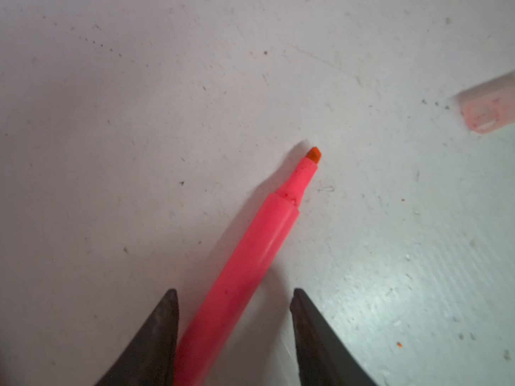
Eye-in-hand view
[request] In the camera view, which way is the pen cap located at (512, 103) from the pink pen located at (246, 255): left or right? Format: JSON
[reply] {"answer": "right"}
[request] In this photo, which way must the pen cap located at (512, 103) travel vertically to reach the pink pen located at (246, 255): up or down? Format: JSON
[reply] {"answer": "down"}
